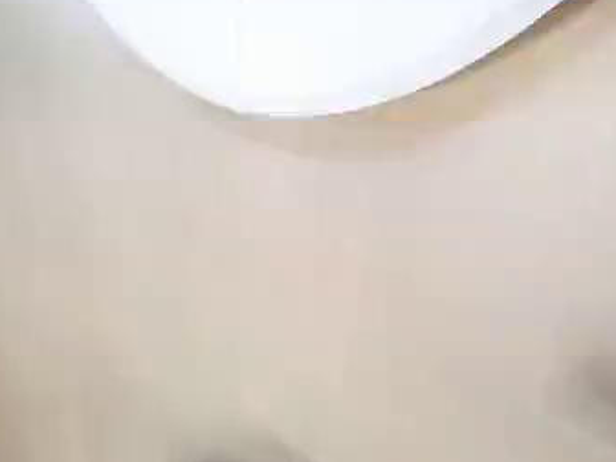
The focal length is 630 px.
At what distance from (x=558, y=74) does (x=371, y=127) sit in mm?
33

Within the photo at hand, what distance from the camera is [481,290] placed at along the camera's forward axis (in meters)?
0.12

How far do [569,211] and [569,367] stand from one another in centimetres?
2.7

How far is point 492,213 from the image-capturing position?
4.44 inches

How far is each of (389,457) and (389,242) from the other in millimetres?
52

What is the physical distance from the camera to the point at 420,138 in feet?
0.38

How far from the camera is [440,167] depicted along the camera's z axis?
116mm

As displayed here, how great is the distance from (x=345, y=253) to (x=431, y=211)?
2.3cm

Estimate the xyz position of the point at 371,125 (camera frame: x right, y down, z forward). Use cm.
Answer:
(1.2, -2.0, 12.1)

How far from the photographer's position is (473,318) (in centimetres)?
12.2

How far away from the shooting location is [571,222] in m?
0.11

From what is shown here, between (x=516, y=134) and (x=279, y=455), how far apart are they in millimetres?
109

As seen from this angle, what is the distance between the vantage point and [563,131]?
0.333 feet

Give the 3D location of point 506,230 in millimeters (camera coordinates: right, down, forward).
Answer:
(33, 0, 112)

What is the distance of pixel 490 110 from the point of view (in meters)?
0.11

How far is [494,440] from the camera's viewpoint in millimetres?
129

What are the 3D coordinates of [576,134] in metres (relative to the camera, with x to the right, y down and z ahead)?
(0.039, -0.014, 0.101)
